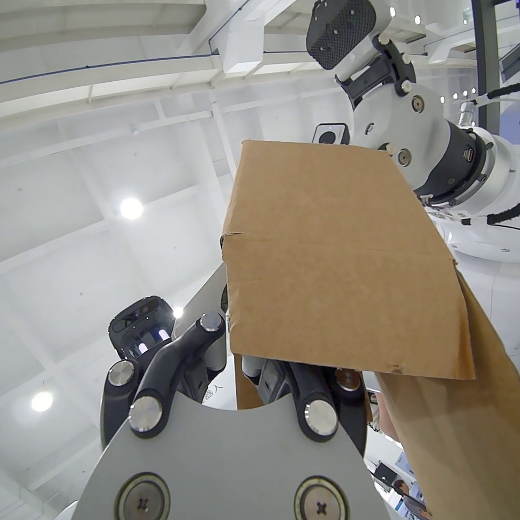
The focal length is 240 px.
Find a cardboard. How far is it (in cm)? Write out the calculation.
Position in the image: (341, 271)
Opposite edges: (223, 246), (453, 266)
Size in the image = sqrt((453 - 223)**2 + (266 - 246)**2) = 231 px
True size ~ 7.2 cm
Depth = focal length * true size / size in the image = 240 * 7.2 / 231 = 7.5 cm
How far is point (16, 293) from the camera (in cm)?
304.3
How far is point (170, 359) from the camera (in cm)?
7.6
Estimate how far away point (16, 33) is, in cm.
251.1
